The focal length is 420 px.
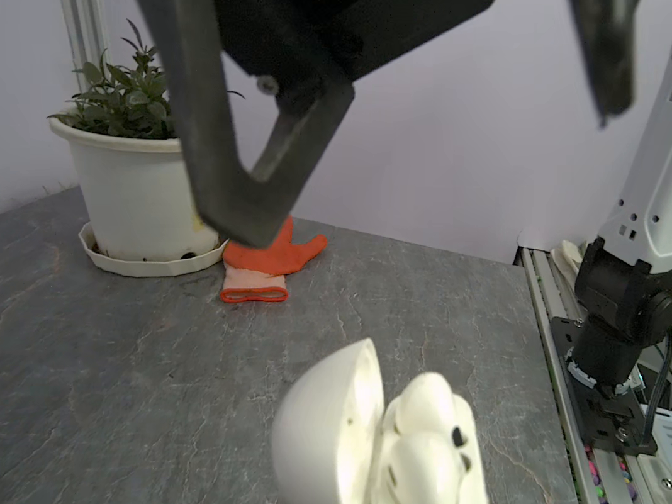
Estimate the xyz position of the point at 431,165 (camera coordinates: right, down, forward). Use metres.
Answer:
(0.162, -0.132, 0.700)

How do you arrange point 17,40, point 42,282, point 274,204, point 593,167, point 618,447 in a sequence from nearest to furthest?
point 274,204
point 618,447
point 42,282
point 593,167
point 17,40

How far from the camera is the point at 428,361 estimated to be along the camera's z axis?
0.427 metres

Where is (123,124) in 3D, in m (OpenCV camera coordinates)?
(-0.206, -0.116, 0.493)

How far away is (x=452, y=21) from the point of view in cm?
12.4

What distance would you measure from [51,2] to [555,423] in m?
0.843

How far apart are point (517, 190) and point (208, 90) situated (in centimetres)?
67.9

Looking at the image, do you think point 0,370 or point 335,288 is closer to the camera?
point 0,370

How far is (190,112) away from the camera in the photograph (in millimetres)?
85

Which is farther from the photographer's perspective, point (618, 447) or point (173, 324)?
point (173, 324)

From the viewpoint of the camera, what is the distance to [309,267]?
0.584m

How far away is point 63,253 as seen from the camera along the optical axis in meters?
0.570

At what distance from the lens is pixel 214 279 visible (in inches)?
21.35

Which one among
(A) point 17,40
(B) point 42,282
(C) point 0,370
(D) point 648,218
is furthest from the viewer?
(A) point 17,40

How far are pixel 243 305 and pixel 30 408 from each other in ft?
0.634

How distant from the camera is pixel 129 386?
38.6 cm

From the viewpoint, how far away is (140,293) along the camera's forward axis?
1.661 ft

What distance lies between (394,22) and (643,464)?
0.395 meters

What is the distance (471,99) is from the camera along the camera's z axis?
64.8 centimetres

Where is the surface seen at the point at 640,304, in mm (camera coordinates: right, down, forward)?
(260, 41, 318)

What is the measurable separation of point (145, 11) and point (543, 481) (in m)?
0.362

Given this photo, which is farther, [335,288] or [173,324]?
[335,288]

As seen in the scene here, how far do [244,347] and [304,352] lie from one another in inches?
2.29
